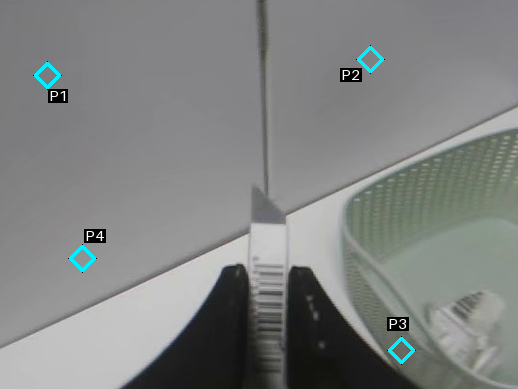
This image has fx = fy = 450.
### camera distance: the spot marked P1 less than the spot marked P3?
yes

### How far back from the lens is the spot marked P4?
0.322 metres

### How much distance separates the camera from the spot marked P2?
0.344 metres

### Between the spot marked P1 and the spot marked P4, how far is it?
0.143 metres

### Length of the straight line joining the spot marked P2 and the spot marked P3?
0.207 metres

